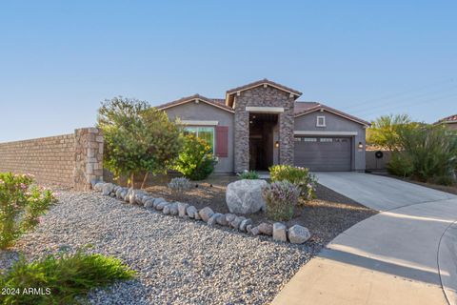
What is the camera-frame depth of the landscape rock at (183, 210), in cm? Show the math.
Opposite edges: (183, 202), (183, 217)
Real span across the line of sight ≈ 33.9 cm
Span in the image = 217 − 202 = 15 px
Focal length ≈ 270 px
Distance from the camera = focal length × real span / span in the image = 270 × 33.9 / 15 = 610.2 cm
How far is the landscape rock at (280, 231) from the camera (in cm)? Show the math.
Opposite edges: (279, 222), (279, 241)
Real span across the line of sight ≈ 32.7 cm
Span in the image = 241 − 222 = 19 px
Distance from the camera = focal length × real span / span in the image = 270 × 32.7 / 19 = 464.7 cm
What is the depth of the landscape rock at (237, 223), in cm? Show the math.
Opposite edges: (240, 216), (234, 228)
Real span across the line of sight ≈ 27.1 cm
Span in the image = √((240 − 234)² + (228 − 216)²) = 13 px
Distance from the camera = focal length × real span / span in the image = 270 × 27.1 / 13 = 562.8 cm
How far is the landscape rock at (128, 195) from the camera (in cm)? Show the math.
Opposite edges: (129, 187), (129, 203)
Real span across the line of sight ≈ 40.9 cm
Span in the image = 203 − 187 = 16 px
Distance from the camera = focal length × real span / span in the image = 270 × 40.9 / 16 = 690.2 cm
